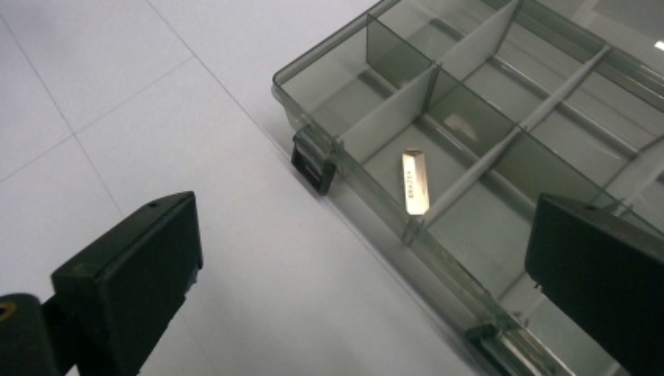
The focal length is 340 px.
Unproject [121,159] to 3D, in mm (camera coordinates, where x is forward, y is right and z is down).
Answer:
(205, -127, -17)

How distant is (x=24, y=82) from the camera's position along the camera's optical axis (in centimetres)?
23.4

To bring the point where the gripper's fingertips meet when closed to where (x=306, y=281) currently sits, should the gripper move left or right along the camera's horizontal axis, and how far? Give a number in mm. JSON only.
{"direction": "left", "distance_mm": 21}

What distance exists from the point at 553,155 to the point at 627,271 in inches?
3.39

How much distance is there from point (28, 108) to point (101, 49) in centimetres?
6.1

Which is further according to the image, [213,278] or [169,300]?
[213,278]

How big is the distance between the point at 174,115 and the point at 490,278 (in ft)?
0.667

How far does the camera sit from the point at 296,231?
179 mm

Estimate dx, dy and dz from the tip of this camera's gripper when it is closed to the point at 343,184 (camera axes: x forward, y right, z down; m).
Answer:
(0.074, -0.002, -0.008)

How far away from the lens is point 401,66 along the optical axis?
0.184m

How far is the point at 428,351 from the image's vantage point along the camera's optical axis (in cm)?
15.3

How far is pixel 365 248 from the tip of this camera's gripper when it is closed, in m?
0.066

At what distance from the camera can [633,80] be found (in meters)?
0.159

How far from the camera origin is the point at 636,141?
0.181 m

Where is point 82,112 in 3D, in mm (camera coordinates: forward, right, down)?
(221, -163, -49)

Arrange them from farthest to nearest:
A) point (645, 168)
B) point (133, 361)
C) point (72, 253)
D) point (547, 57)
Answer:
1. point (547, 57)
2. point (72, 253)
3. point (645, 168)
4. point (133, 361)

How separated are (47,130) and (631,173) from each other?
330 mm

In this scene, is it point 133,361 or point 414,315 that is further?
point 414,315

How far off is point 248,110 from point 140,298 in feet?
0.528

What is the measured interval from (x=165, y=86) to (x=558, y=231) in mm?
230

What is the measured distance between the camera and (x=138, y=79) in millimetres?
227

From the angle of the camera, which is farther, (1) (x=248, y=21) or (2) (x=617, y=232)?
(1) (x=248, y=21)

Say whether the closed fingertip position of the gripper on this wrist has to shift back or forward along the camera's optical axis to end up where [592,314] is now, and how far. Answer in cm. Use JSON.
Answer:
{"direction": "back", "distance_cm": 3.8}

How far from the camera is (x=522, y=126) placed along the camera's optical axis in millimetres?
145

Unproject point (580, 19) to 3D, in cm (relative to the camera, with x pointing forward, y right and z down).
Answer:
(21.5, 15.9, -10.7)

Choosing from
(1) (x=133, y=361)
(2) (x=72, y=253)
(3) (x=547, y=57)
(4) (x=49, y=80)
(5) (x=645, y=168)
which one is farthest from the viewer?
(4) (x=49, y=80)

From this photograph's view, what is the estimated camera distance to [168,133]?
20.9 centimetres
